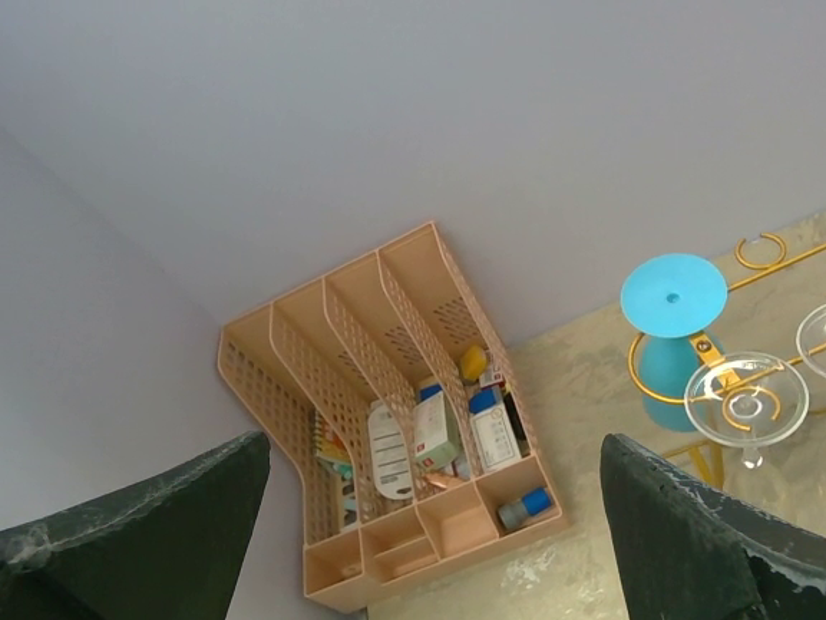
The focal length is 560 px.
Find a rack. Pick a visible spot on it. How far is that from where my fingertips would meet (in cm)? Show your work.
Where the fingertips would meet: at (435, 443), depth ~ 14.8 cm
Rack: at (354, 337), depth ~ 75.0 cm
Ahead = object depth - fingertip depth = 75.0 - 14.8 = 60.2 cm
Right of the fingertips ~ -14.1 cm
Down from the fingertips ~ -4.0 cm
Distance = sqrt(ahead**2 + right**2 + down**2) = sqrt(60.2**2 + (-14.1)**2 + (-4.0)**2) = 62.0 cm
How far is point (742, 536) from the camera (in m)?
0.08
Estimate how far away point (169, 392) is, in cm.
61.9
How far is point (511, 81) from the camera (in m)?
0.61
